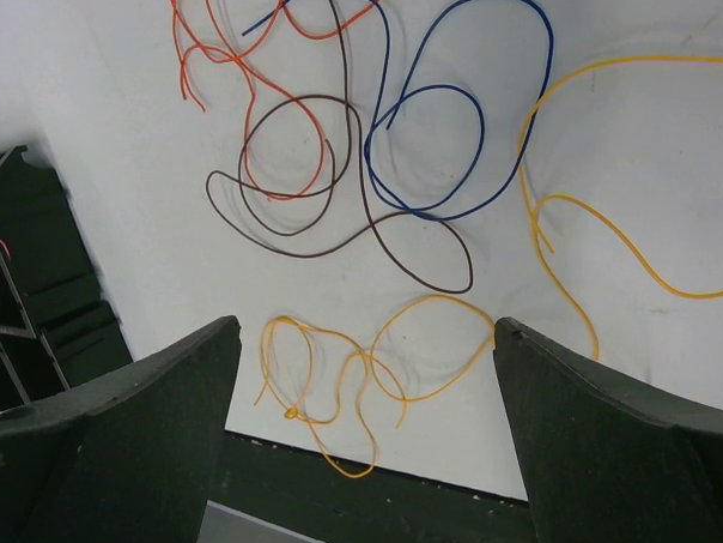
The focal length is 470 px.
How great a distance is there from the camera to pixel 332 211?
1.088 ft

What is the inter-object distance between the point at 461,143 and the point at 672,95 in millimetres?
104

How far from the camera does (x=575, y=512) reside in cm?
9.0

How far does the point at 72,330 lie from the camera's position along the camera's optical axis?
491 mm

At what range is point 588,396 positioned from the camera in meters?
0.084

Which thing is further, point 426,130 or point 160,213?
point 160,213

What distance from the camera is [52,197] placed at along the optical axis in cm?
47.4

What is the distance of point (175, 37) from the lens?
1.109 feet

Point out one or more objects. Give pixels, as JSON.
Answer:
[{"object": "cables", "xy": [363, 178]}]

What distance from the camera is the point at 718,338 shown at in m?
0.241

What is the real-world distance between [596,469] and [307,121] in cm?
27.9

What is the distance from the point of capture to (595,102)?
22.8 centimetres

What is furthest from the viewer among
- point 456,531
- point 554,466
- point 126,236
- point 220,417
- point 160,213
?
point 126,236

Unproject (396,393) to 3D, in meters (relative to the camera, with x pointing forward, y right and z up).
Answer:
(0.369, 0.028, -0.096)

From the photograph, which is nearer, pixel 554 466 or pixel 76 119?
pixel 554 466

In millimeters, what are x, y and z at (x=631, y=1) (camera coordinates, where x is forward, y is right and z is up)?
(206, 122, 121)

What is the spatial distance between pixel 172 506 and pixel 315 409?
1.097 ft

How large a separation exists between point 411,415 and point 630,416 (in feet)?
1.028
